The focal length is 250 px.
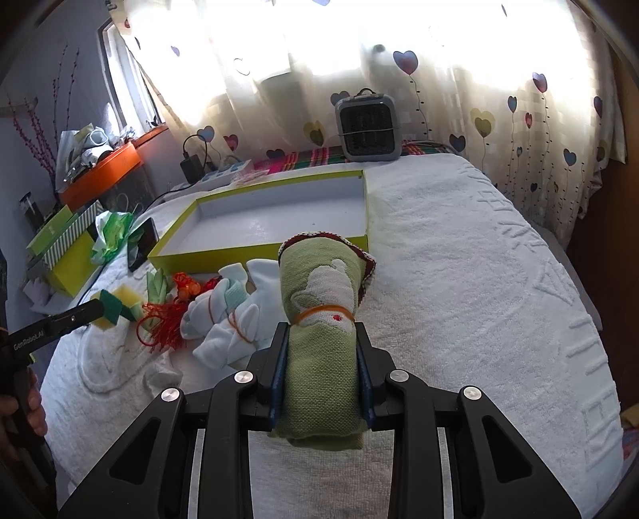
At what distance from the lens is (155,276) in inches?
9.37

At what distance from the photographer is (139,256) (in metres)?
0.335

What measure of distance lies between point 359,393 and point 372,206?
0.255 metres

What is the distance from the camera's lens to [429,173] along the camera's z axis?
1.052 ft

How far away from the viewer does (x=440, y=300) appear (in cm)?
18.1

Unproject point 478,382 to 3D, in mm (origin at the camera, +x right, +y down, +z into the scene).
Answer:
(107, 76, 125)

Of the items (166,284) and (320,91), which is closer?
(166,284)

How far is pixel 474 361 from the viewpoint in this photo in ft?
0.446

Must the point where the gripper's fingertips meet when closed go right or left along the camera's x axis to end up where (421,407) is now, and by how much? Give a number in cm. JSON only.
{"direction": "right", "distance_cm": 3.0}

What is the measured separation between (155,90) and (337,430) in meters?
0.752

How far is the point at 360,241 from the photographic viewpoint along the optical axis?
208mm

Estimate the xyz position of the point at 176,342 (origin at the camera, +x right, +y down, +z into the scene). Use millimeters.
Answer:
(-134, 71, 198)

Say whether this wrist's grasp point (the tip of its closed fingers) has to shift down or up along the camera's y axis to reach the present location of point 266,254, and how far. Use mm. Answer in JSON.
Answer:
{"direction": "up", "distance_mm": 50}

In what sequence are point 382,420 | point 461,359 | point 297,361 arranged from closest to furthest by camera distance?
point 382,420 → point 297,361 → point 461,359

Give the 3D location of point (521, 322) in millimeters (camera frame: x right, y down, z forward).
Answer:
(163, 43, 142)

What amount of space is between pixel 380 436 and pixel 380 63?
62.8cm

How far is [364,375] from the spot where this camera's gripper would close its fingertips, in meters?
0.052

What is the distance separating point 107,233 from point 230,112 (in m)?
0.427

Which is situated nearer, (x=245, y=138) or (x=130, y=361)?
(x=130, y=361)

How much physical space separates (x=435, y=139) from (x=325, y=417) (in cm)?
63.4

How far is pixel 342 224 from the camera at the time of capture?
10.86 inches

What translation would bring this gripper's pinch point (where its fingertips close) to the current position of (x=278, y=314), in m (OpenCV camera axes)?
(-0.029, -0.003, 0.046)

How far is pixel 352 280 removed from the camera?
120mm

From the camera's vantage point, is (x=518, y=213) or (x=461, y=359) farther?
(x=518, y=213)

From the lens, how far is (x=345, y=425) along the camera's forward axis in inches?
2.84

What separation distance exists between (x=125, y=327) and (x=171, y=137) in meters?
0.579

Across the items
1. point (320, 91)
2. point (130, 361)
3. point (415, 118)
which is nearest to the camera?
point (130, 361)
